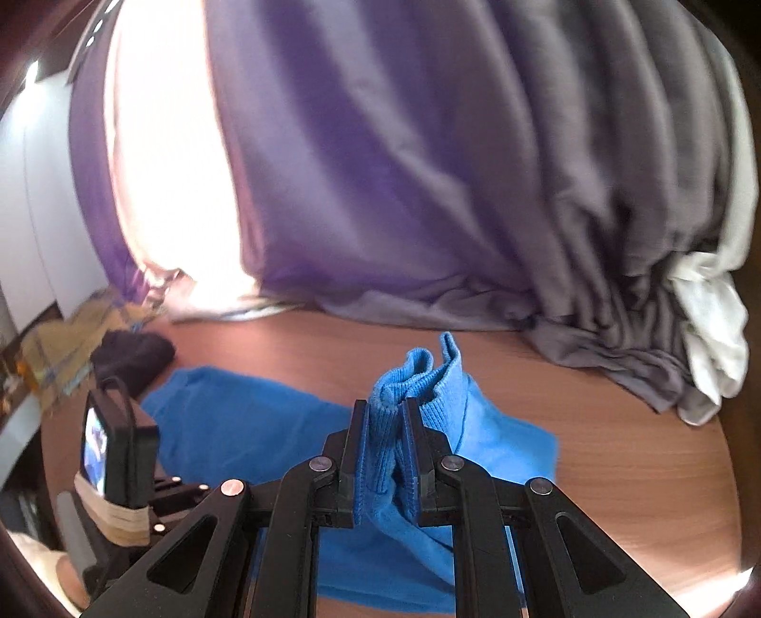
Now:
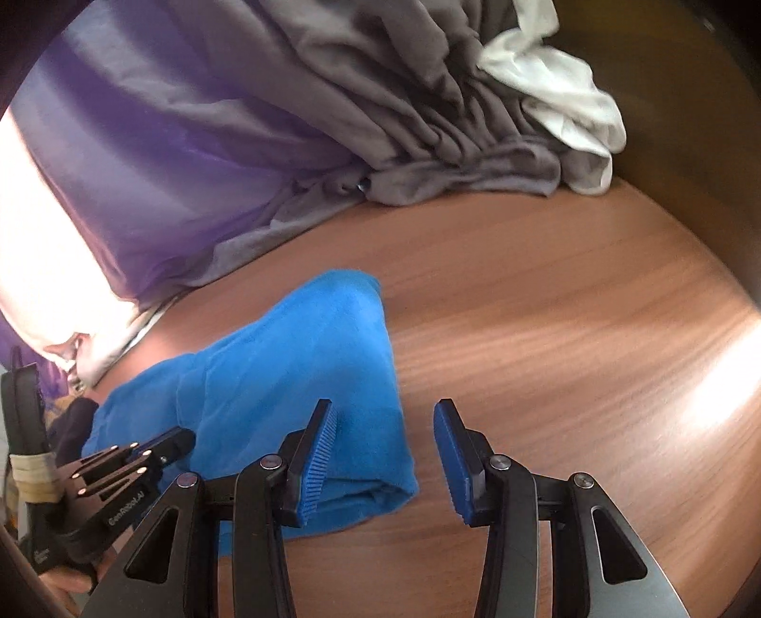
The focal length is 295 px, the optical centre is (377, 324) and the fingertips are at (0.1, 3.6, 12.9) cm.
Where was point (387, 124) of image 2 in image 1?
[578, 291]
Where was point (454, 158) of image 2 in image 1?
[612, 344]
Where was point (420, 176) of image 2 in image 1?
[577, 342]
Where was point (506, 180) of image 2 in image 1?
[638, 385]
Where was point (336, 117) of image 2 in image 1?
[548, 267]
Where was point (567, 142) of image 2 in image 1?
[696, 379]
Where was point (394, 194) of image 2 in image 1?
[550, 348]
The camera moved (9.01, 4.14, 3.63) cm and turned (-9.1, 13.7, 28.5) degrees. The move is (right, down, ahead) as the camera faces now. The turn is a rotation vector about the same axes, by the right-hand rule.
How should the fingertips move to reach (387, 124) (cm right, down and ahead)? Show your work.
Same point in image 1: (578, 291)
Lens distortion: too large to triangulate
Estimated depth ≈ 24.9 cm
Right of the camera ≈ 1.0 cm
Down from the camera ≈ -20.4 cm
From the fingertips = (right, down, depth) − fingertips = (1.0, -20.4, 24.9) − (0.1, 3.6, 12.9) = (0.9, -24.0, 12.0) cm
Would closing now pinch that exact spot? no
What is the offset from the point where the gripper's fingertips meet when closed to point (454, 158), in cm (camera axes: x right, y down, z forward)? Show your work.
Same point in image 1: (612, 344)
Lens distortion: too large to triangulate
Estimated depth ≈ 27.0 cm
Right of the camera ≈ 8.2 cm
Down from the camera ≈ -17.7 cm
From the fingertips = (right, down, depth) − fingertips = (8.2, -17.7, 27.0) − (0.1, 3.6, 12.9) = (8.1, -21.3, 14.1) cm
Would closing now pinch that exact spot? no
